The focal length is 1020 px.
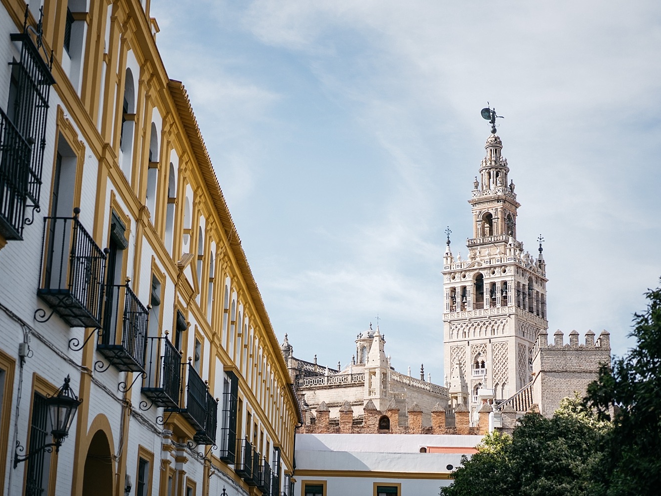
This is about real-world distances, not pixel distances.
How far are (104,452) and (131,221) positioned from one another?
11.7 feet

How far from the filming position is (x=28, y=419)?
436 inches

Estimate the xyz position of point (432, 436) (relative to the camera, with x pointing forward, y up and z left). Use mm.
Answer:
(47916, -8910, -4823)

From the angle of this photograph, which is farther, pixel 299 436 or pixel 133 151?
pixel 299 436

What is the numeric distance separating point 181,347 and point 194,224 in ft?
9.54

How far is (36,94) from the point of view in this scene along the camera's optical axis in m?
10.7

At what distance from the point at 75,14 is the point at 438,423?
125ft

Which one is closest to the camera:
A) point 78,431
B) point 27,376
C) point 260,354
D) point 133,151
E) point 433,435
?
point 27,376

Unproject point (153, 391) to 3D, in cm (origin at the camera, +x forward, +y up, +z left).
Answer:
(1670, -235, 290)

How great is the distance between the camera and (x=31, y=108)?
10.5 m

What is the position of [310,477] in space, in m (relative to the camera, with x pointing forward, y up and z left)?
(47.29, -10.68, 0.95)

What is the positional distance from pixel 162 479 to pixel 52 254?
8.04 meters

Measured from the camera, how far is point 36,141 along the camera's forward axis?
1054 centimetres

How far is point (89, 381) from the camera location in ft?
43.9

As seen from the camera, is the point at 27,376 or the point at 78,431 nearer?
the point at 27,376

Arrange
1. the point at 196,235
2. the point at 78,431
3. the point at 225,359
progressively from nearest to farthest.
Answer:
the point at 78,431, the point at 196,235, the point at 225,359

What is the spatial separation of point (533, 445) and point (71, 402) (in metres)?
20.0

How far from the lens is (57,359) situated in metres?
12.1

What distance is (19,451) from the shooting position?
426 inches

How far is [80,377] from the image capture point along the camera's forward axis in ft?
43.1

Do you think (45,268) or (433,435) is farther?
(433,435)

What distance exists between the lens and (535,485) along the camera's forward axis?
28.0 metres

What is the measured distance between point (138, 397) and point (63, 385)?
5037mm
